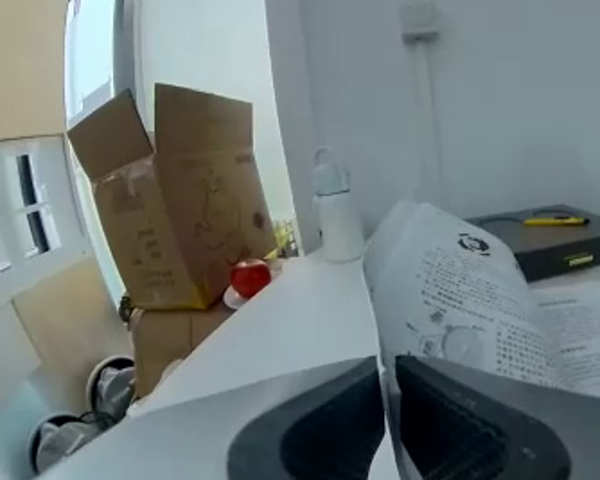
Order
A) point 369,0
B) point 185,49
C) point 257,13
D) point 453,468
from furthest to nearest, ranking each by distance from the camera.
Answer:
point 185,49 > point 257,13 > point 369,0 > point 453,468

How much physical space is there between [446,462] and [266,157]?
109.1 centimetres

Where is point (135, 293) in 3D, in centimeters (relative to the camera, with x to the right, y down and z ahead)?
(-37.9, 12.1, 61.2)

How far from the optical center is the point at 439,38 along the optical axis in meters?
0.47

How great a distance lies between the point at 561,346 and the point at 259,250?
67.1 centimetres

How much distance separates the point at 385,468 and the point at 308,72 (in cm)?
71.5

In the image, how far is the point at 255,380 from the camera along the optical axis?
260mm

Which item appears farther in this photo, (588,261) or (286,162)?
(286,162)

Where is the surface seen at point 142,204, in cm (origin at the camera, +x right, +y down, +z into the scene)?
(-30.3, -6.5, 51.5)

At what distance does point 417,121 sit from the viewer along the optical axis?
54.5cm

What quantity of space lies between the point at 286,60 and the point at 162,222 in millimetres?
458

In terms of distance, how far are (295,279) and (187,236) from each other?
0.23 m

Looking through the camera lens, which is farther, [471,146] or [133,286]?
[133,286]

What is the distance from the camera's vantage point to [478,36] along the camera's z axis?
0.43 metres

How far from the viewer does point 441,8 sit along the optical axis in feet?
1.44

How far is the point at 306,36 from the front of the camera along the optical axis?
58.0 cm

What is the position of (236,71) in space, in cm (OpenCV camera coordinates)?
(-28.4, -65.9, 100.2)

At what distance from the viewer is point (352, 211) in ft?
1.61

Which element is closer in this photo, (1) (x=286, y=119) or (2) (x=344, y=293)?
(2) (x=344, y=293)

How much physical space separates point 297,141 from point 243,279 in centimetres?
35.0

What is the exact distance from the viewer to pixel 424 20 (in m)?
0.45

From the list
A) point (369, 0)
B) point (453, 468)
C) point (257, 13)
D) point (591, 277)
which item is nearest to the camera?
point (453, 468)

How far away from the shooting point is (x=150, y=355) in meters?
0.60
